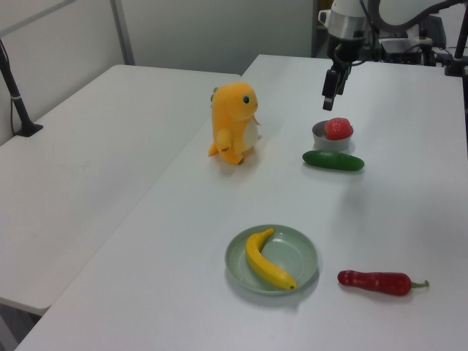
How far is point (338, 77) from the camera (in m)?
1.014
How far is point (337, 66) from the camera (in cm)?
99.5
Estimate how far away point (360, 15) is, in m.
0.918
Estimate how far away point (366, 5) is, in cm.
91.2
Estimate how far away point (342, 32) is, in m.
0.943
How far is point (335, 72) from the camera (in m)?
0.977
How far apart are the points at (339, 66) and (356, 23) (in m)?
0.101
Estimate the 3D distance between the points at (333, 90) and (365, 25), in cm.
14.9
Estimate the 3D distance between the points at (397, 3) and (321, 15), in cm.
24.3
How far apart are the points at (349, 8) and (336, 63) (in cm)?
12.2
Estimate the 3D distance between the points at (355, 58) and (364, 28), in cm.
6.8
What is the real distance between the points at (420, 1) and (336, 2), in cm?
18.9
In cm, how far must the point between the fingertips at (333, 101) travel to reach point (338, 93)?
4.3
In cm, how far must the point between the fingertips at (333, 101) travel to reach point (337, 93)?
4.4
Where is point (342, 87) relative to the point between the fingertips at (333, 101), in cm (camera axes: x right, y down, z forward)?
2.7, -3.7, 1.6
